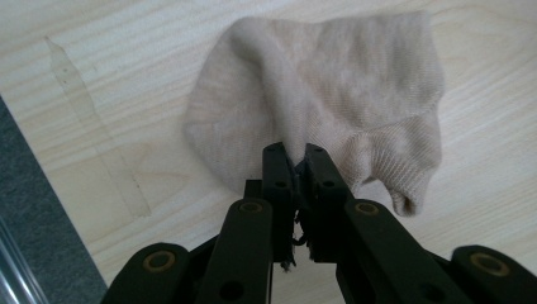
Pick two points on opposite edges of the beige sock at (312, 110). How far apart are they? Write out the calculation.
True size ≈ 10.6 cm
Edges: (187, 106), (438, 114)
Size in pixels = √((438 − 187)² + (114 − 106)²) = 251 px
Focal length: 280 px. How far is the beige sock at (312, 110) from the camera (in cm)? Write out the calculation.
Distance = focal length × true size / size in pixels = 280 × 10.6 / 251 = 11.8 cm
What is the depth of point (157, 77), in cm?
12.8
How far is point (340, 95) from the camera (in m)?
0.11
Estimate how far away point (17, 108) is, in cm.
12.6
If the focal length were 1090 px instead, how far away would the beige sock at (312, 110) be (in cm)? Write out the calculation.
Distance = focal length × true size / size in pixels = 1090 × 10.6 / 251 = 46.0 cm
